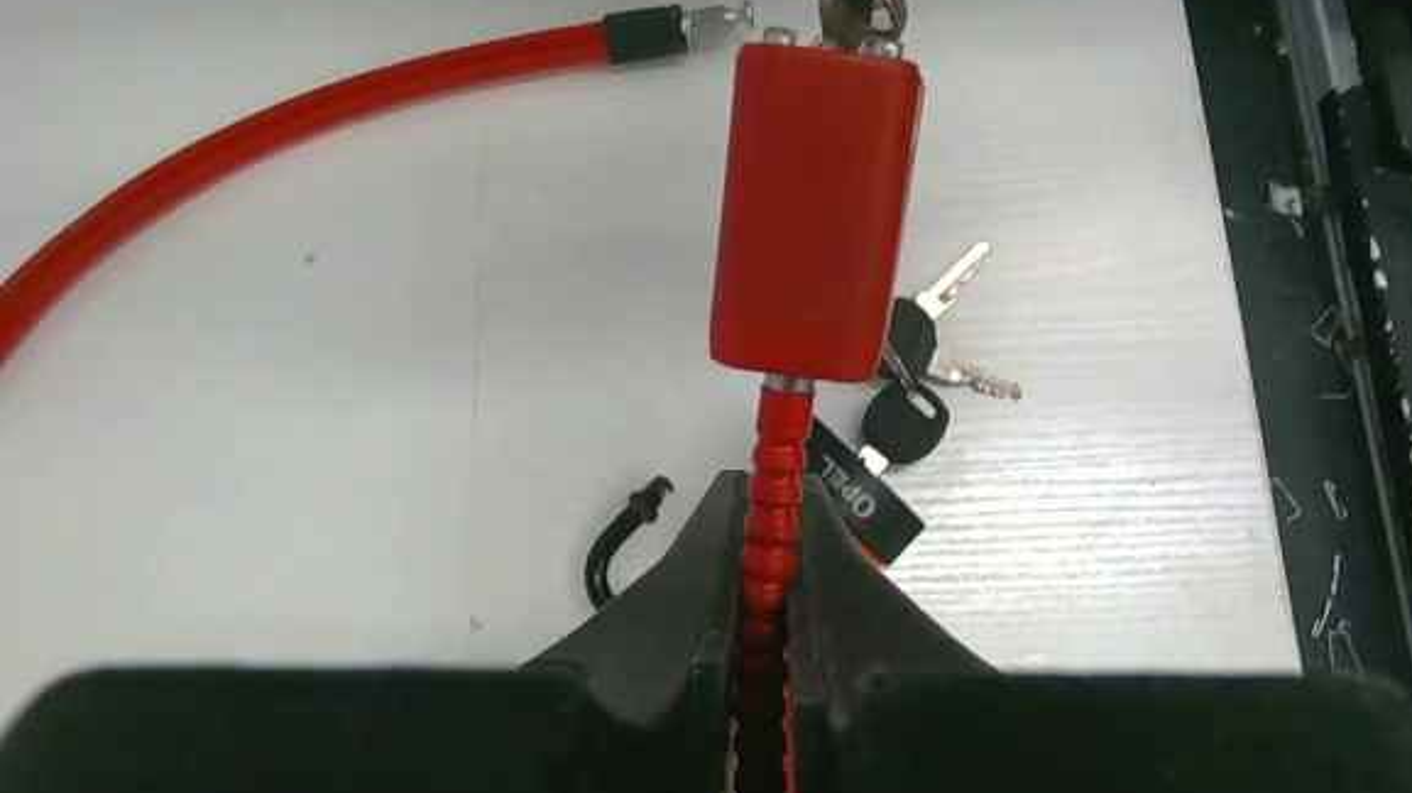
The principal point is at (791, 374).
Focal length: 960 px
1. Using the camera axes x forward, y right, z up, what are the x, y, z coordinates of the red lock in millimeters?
(87, 3, 22)
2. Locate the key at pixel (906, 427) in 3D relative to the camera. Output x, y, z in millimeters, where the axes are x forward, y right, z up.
(271, 34, -15)
